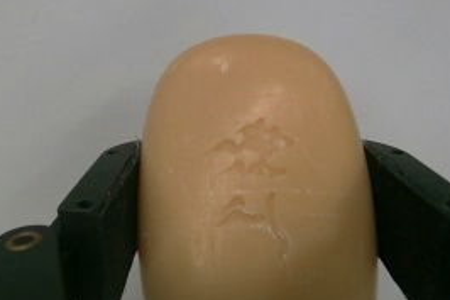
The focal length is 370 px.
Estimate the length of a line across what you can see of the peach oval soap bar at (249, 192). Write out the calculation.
Physical span ≈ 5.2 cm
Edge pixels: (141, 192), (369, 192)
Span in pixels = 369 - 141 = 228 px
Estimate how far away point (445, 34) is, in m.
0.19
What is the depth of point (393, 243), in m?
0.08
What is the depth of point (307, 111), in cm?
8.3
